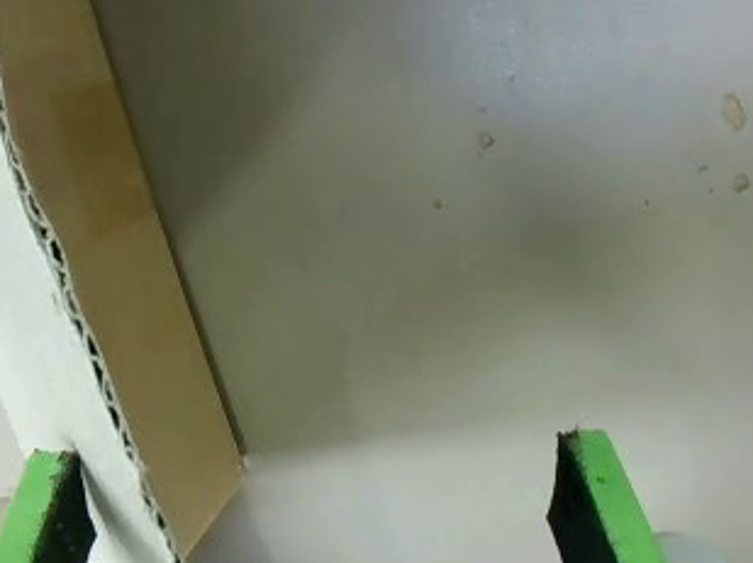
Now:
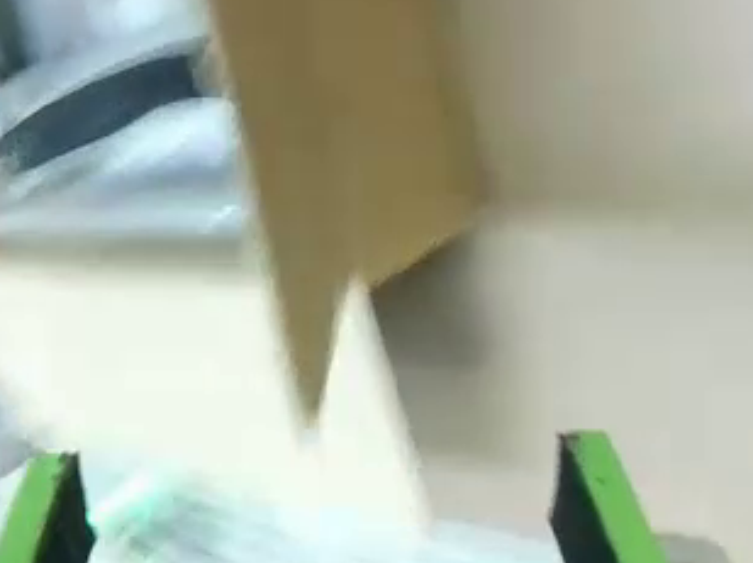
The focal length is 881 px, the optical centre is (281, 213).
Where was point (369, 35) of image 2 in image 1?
[89, 297]
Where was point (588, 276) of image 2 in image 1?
[400, 507]
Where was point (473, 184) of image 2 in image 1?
[243, 427]
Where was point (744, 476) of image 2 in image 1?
out of view
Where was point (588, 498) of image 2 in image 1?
on the gripper
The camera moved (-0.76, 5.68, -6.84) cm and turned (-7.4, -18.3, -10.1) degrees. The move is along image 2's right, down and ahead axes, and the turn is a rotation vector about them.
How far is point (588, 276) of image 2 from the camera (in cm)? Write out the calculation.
In image 1: (400, 507)
Lens distortion: too large to triangulate
Depth by eye ≈ 36.6 cm
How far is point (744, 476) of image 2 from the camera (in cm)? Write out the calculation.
In image 1: out of view, so can't triangulate
Depth by eye ≈ 34.1 cm
